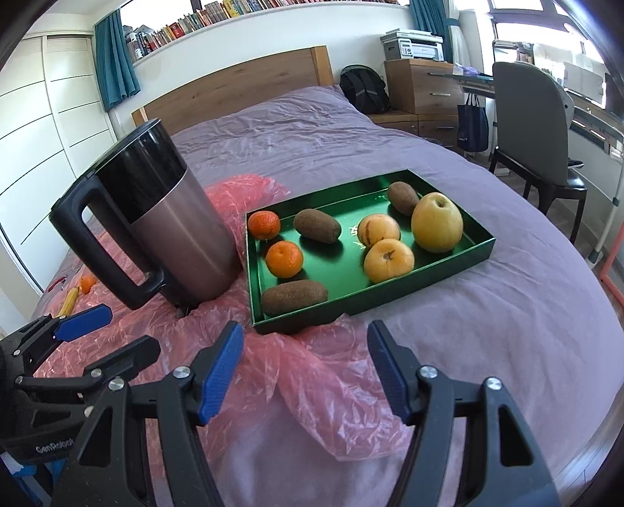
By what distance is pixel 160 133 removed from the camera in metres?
0.20

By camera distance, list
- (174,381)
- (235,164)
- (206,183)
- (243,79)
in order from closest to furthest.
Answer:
(174,381) < (206,183) < (235,164) < (243,79)

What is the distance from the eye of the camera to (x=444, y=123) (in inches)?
51.93

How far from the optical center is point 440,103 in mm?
1225

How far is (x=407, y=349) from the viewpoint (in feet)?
0.29

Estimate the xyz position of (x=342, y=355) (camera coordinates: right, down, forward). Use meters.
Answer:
(0.030, 0.077, 0.183)

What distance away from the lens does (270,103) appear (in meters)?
1.22

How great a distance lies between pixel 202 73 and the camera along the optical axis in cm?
123.4

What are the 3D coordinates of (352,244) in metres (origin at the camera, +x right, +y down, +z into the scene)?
(0.063, -0.023, 0.312)

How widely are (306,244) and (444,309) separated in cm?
19.9

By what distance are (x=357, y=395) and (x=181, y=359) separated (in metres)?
0.18

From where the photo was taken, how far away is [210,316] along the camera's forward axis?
25.6 cm

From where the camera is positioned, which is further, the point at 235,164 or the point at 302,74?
the point at 302,74

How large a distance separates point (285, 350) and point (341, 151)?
0.57 m

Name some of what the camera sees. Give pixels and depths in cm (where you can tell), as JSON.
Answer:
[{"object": "green tray", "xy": [389, 288], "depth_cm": 22.4}, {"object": "chair", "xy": [534, 129]}]

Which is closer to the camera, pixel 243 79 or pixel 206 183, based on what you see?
pixel 206 183

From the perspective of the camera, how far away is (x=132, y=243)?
0.683ft

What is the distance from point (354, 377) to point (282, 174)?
1.544 feet
